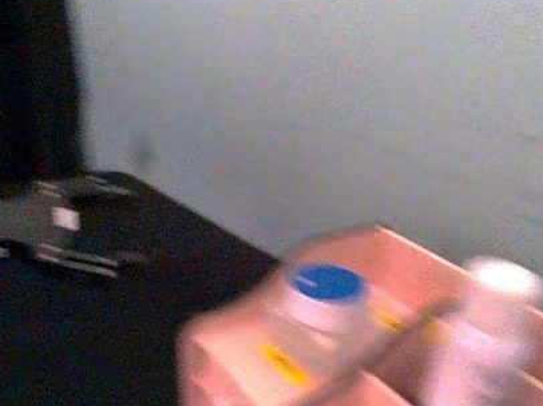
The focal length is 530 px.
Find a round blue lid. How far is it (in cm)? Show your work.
Pixel: (335, 283)
Opposite edges: (292, 283), (364, 283)
Apparent span = 364 - 292 = 72 px
Physical span ≈ 4.6 cm
Depth = focal length * physical span / apparent span = 530 * 4.6 / 72 = 33.9 cm
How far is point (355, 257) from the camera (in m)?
0.44
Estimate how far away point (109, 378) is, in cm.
45.6
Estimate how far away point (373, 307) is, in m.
0.43
